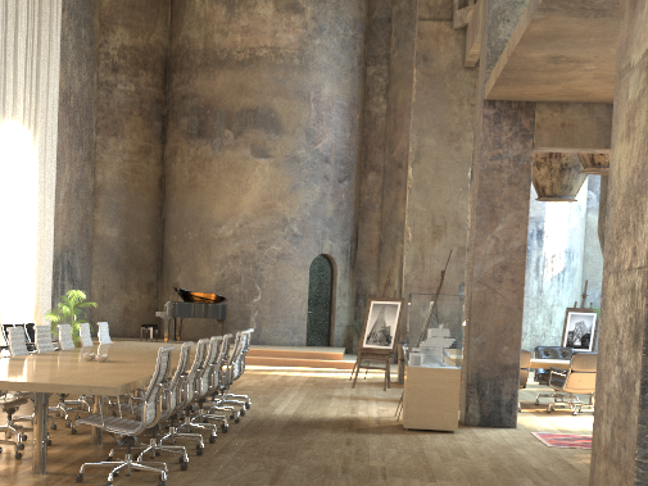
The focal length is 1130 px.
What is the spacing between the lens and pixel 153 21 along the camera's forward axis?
1132 inches

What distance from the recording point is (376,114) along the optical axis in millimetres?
29172

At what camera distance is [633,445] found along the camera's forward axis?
586cm

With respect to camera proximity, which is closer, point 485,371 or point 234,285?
point 485,371

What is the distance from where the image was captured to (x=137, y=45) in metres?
28.3

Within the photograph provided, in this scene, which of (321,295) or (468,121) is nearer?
(468,121)

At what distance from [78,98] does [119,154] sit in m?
2.35

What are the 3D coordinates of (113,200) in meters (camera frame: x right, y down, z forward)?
(-5.18, -1.03, 27.81)

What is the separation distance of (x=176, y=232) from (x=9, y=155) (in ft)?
26.3

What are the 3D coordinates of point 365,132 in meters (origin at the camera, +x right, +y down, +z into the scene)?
(1.02, -2.75, 29.16)

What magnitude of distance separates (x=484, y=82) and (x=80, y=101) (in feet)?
47.7

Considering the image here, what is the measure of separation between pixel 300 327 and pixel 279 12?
748cm

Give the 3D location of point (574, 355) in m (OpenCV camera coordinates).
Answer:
(3.39, 1.54, 15.44)

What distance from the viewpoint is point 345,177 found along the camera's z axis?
28.3 meters

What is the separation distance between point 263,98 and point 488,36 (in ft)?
46.2

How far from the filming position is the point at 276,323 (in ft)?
88.9

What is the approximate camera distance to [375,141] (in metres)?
29.1

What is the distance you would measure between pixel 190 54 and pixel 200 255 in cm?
494

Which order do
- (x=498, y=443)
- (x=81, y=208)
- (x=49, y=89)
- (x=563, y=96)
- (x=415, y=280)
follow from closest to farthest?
1. (x=498, y=443)
2. (x=563, y=96)
3. (x=415, y=280)
4. (x=49, y=89)
5. (x=81, y=208)

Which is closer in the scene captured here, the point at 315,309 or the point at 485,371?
the point at 485,371

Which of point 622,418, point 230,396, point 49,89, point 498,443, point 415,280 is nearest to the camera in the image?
point 622,418

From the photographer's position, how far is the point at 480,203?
44.6ft

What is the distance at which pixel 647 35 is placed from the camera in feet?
20.6
